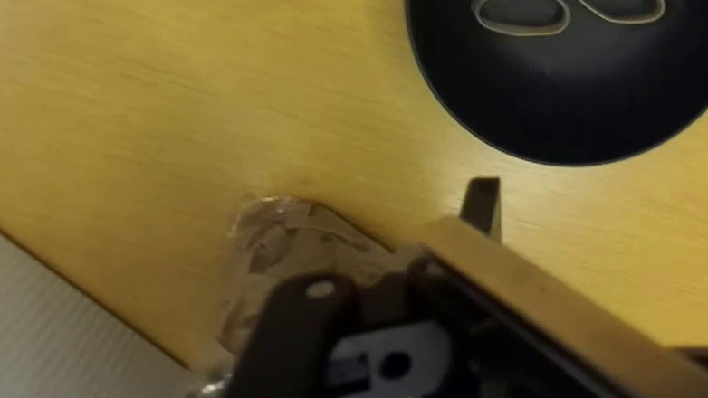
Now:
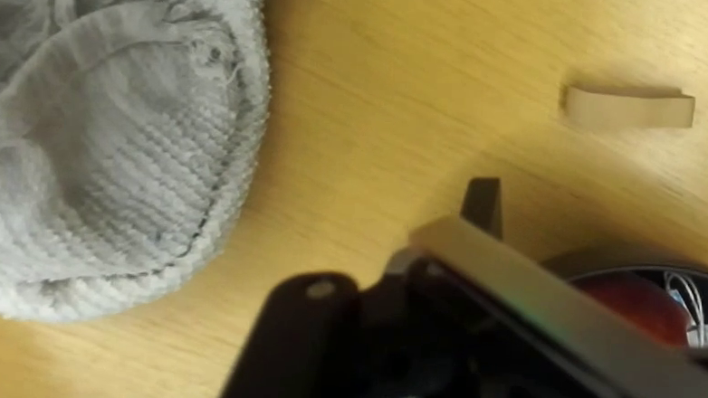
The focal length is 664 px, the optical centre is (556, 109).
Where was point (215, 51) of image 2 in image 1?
out of view
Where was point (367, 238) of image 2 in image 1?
out of view
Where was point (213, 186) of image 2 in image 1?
out of view
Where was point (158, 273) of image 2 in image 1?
out of view
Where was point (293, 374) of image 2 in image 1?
on the gripper
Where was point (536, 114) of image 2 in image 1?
out of view
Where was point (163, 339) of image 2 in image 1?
out of view
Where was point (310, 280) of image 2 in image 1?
on the gripper
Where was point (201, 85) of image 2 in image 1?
out of view
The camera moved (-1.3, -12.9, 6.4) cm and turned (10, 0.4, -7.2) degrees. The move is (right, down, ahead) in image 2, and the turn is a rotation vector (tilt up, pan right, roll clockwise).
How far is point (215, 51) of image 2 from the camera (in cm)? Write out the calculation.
Same point in image 1: out of view, so can't triangulate
Depth by eye ≈ 25.3 cm
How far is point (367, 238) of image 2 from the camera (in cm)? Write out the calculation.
Same point in image 1: out of view, so can't triangulate
Depth by eye ≈ 29.3 cm
